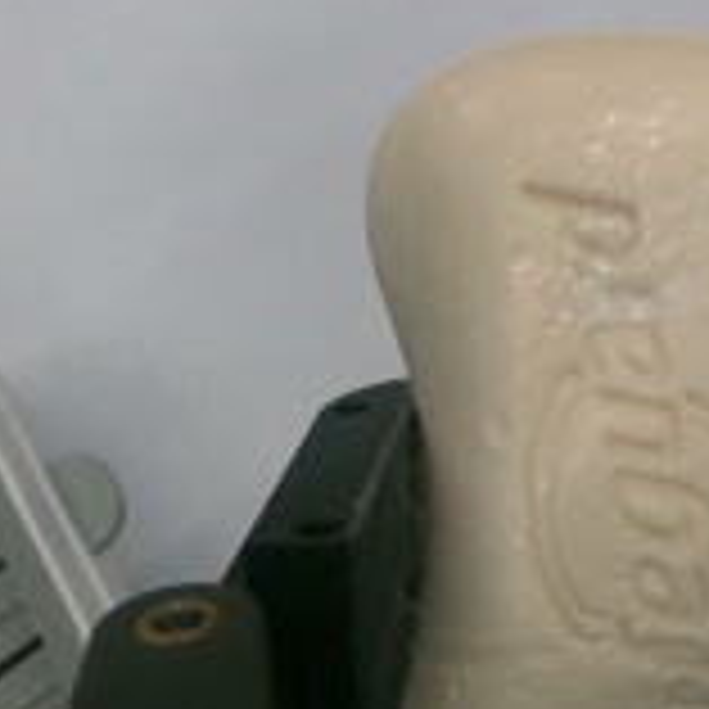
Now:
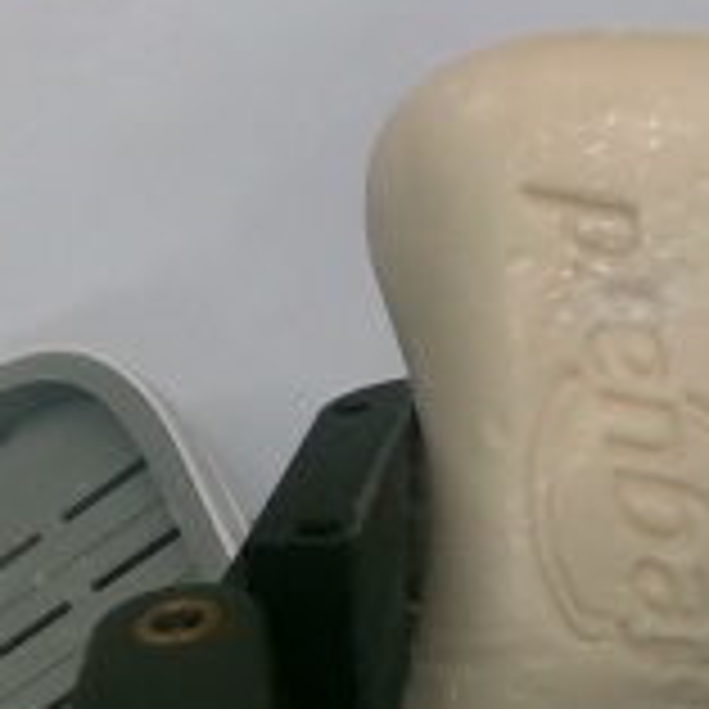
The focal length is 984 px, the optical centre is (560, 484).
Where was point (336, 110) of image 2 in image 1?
[173, 49]
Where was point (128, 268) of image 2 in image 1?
out of view
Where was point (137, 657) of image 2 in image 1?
on the gripper
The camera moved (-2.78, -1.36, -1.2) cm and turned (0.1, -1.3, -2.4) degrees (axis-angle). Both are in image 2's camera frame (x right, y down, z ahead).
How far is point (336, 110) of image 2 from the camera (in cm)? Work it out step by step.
In image 1: (173, 49)
Lens distortion: small
Corrected for the turn = (173, 49) rotated by (-0.1, 1.3, 2.4) degrees = (217, 39)
Parallax in x = 217 - 336 = -119 px
Pixels from centre = 217 - 560 = -343 px
Depth = (focal length · move right - pixels from centre · move ahead) / parallax = (984 · (-2.78) - (-343) · (-1.2)) / (-119) = (-2735.52 - 411.6) / (-119) = -3147.12 / (-119) = 26.4 cm
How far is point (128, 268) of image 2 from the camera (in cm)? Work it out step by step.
In image 1: out of view, so can't triangulate
Depth ≈ 24.9 cm
